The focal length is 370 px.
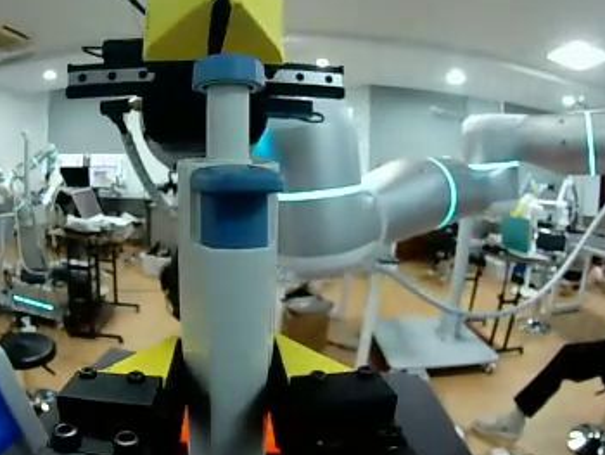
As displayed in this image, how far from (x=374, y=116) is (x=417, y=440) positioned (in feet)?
17.179

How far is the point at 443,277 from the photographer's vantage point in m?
4.316

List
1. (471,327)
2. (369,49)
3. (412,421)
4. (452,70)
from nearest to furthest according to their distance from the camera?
(412,421)
(471,327)
(369,49)
(452,70)

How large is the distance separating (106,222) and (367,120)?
164.27 inches

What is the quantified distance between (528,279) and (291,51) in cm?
388.9

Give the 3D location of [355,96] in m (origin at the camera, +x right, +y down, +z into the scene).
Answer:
(0.844, -1.923, 5.217)

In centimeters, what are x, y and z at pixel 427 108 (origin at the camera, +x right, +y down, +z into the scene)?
(202.3, -178.5, 530.7)

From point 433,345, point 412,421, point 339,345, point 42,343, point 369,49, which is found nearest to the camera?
point 412,421

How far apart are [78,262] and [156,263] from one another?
89.7 centimetres

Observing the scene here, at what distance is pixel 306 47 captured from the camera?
3679 mm

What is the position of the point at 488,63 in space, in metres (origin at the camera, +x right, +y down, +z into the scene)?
(2.262, -1.798, 3.580)

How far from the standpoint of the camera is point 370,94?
522.2 centimetres

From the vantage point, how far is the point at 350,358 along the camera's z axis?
7.749 feet

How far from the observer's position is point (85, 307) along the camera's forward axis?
2339 mm

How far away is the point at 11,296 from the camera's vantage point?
2.101 meters

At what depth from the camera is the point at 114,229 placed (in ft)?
6.921

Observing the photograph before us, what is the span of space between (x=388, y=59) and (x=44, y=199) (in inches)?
154.60

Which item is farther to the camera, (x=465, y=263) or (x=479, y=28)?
(x=479, y=28)

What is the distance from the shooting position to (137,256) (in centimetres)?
433.4

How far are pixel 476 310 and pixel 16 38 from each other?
5.488m

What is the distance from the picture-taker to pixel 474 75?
164.65 inches

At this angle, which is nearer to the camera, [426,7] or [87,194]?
[87,194]

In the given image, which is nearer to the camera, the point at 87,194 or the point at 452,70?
the point at 87,194
